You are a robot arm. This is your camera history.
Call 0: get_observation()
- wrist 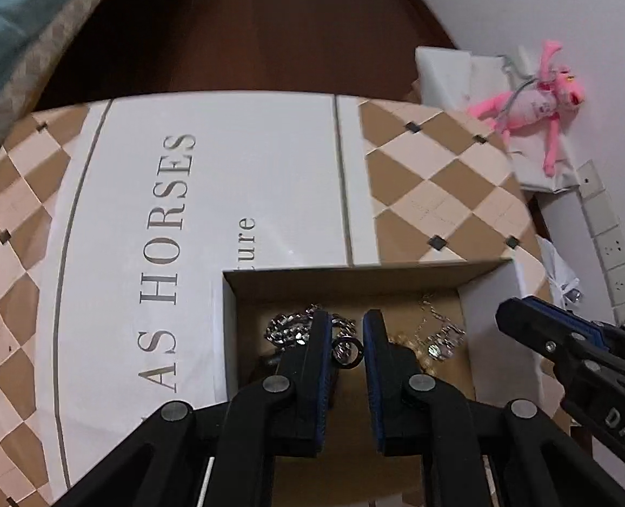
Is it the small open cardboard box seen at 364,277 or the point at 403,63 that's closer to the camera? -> small open cardboard box seen at 364,277
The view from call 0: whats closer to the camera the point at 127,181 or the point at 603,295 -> point at 127,181
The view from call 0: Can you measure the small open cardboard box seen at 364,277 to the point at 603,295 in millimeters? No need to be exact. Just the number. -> 766
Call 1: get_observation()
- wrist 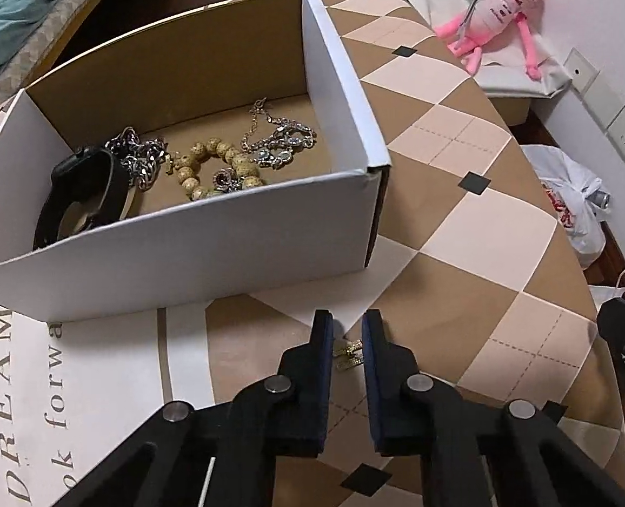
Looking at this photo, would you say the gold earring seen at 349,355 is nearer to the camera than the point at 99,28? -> Yep.
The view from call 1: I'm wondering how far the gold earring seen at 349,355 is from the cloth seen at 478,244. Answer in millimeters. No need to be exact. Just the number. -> 77
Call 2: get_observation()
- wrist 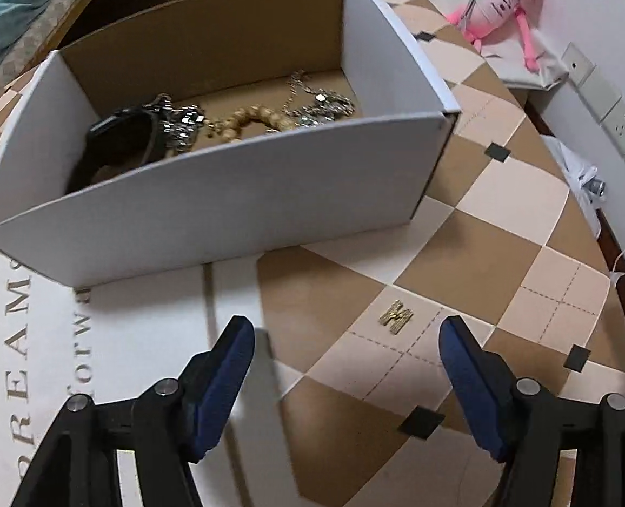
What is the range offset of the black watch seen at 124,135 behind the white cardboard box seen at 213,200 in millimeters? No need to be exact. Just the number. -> 52
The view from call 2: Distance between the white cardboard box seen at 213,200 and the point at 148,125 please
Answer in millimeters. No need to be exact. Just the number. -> 94
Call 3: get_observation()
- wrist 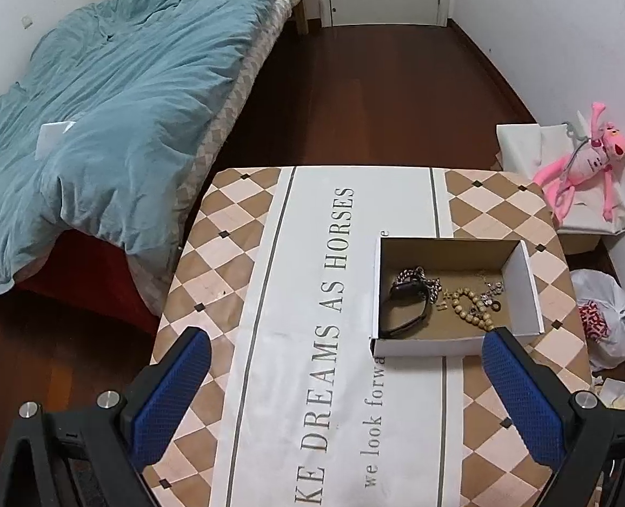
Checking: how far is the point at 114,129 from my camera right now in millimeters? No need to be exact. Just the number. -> 438
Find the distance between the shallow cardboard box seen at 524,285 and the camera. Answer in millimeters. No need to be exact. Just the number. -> 322
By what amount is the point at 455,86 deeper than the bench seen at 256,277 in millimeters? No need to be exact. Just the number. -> 980
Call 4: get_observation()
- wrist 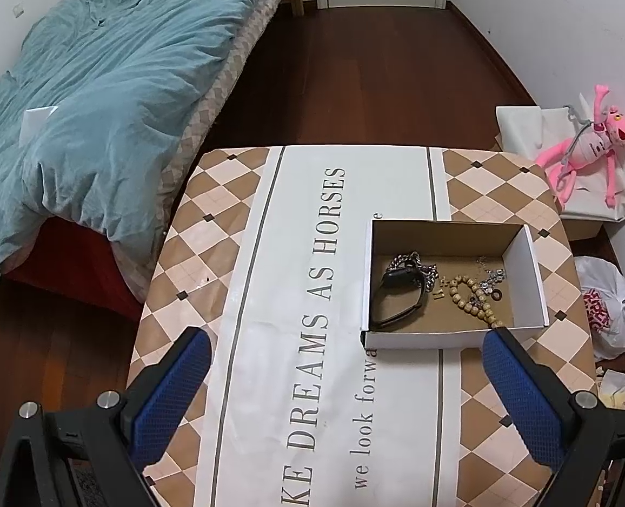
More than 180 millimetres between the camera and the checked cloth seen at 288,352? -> Yep.
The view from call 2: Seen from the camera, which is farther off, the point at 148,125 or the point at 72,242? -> point at 148,125
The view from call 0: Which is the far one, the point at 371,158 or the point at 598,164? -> point at 598,164
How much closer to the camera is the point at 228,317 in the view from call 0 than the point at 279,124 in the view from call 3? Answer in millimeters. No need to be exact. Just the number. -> 1202
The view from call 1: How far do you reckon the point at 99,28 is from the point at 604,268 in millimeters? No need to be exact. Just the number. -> 2323
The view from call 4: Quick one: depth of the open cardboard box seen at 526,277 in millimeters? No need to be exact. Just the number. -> 298
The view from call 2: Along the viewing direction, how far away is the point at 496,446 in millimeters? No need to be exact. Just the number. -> 61
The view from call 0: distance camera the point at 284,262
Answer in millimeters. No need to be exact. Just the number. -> 235
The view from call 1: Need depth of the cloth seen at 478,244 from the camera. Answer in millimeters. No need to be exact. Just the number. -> 139
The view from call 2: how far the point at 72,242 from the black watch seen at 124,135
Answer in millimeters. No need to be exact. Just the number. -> 79
